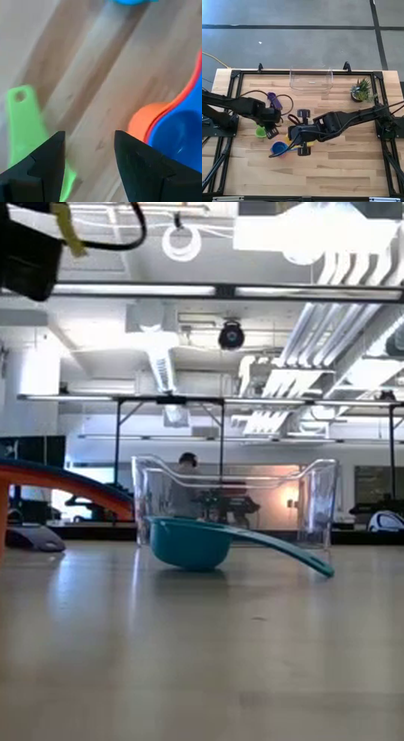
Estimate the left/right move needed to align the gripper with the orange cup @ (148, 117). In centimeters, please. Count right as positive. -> 6.4
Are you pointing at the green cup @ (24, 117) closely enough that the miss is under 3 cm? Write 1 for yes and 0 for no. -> 0
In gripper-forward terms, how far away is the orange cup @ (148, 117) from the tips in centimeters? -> 8.0
